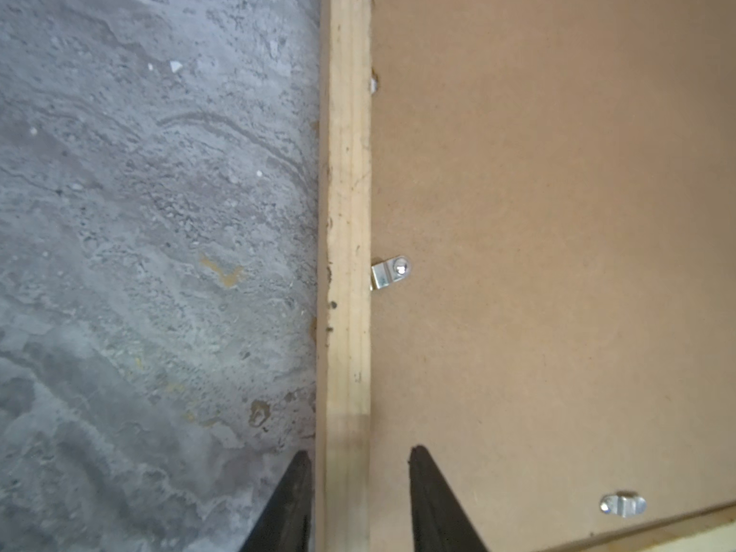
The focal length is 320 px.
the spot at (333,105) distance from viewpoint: 4.1 in
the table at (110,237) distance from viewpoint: 4.0 in
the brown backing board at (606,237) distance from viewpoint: 5.9 in
